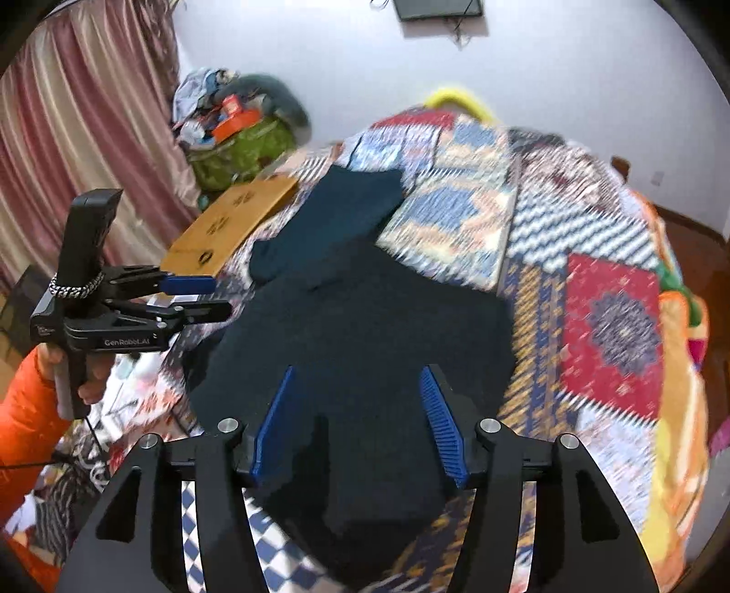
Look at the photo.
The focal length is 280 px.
**Question:** closer one? the spot at pixel <203, 157> / the spot at pixel <157, 376>
**Answer:** the spot at pixel <157, 376>

**Question:** From this vantage point, how far off is the spot at pixel <146, 162>?
**Answer:** roughly 1.175 m

**Question:** Is the separation between the spot at pixel <430, 144> and the camera under 0.82 m? Reply YES or NO.
**Answer:** YES

**Question:** depth from camera for the spot at pixel <349, 210>
**Answer:** roughly 0.491 m

**Question:** What's the distance to the spot at pixel <452, 320> from the camera position?
**Answer:** roughly 0.208 m

**Question:** Estimate the distance from the camera to the spot at pixel <310, 351>.
**Answer:** roughly 0.212 m

